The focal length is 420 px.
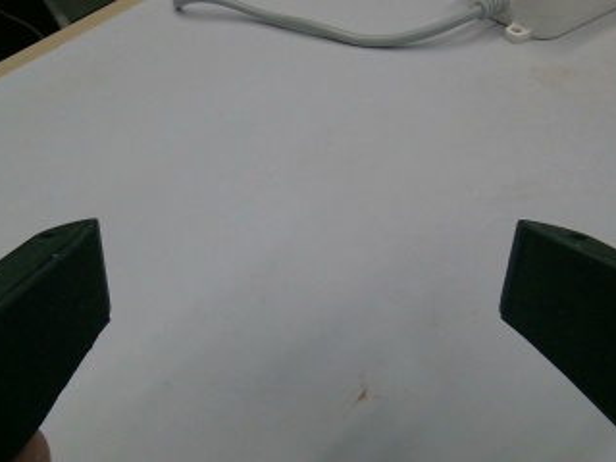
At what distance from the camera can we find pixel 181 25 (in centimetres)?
34.4

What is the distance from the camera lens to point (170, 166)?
0.239m

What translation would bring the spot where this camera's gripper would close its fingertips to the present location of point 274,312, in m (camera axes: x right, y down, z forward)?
(-0.015, 0.032, 0.062)

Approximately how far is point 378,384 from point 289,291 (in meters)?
0.052

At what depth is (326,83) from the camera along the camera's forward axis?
26.5 cm

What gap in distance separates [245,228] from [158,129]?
108 millimetres

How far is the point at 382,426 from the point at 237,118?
0.190 meters

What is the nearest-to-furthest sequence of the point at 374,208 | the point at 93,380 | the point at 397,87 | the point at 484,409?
the point at 484,409 < the point at 93,380 < the point at 374,208 < the point at 397,87

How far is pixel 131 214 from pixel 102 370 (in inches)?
3.37

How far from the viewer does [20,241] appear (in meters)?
0.218

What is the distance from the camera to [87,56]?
34.0 centimetres

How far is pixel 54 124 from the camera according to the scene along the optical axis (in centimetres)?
28.5

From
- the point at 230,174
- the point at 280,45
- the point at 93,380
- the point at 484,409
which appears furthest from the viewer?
the point at 280,45

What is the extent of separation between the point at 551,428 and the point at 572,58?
203mm

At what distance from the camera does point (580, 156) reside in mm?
201

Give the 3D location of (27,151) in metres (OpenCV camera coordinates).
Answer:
(-0.192, -0.055, 0.271)

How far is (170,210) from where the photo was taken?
0.218 metres

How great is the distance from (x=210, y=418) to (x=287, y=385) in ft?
0.101

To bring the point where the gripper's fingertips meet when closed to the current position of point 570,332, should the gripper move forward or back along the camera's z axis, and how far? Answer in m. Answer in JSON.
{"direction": "back", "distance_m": 0.027}

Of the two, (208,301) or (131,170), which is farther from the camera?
(131,170)

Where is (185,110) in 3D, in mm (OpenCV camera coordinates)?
(-81, -80, 270)

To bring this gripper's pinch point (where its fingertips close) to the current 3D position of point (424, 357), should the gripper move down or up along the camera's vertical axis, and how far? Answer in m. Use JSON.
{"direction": "down", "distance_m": 0.044}

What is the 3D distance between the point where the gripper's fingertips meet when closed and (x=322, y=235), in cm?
8.3

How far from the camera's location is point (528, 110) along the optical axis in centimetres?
22.4

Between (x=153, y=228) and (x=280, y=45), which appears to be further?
(x=280, y=45)

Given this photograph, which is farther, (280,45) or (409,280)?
(280,45)

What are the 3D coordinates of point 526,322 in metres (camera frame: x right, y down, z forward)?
(0.047, 0.020, 0.095)
